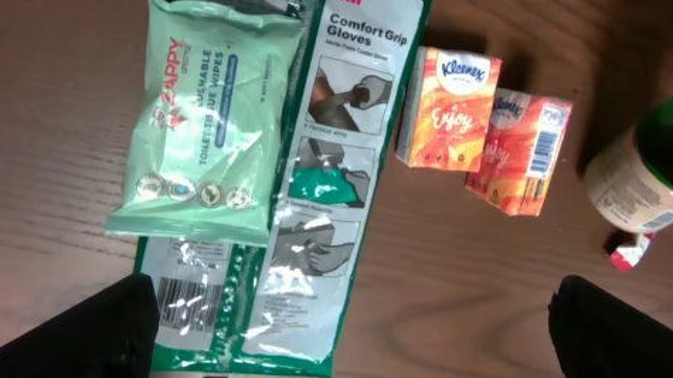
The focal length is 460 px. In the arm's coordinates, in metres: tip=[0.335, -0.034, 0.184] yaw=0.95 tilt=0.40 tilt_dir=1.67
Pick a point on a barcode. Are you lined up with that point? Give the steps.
Barcode: pixel (187, 299)
Going straight down, the gripper lands at: (257, 144)
Offset right in the picture ≈ -0.041 m
Offset up in the picture ≈ -0.097 m
Picture right, in the arm's axes = (cos(yaw), sin(yaw)) = (cos(0.95), sin(0.95)) = (0.582, 0.813)
Picture up, in the arm's axes = (-sin(yaw), cos(yaw)) = (-0.813, 0.582)
Move = offset right × picture right + offset up × picture up = -0.041 × (0.582, 0.813) + (-0.097) × (-0.813, 0.582) = (0.055, -0.090) m
Target = tip + move = (0.335, -0.034) + (0.055, -0.090) = (0.390, -0.124) m
Length of the move = √(0.055² + (-0.090)²) = 0.105 m
Lined up (within 0.02 m)? 0.105 ≥ 0.02, so no
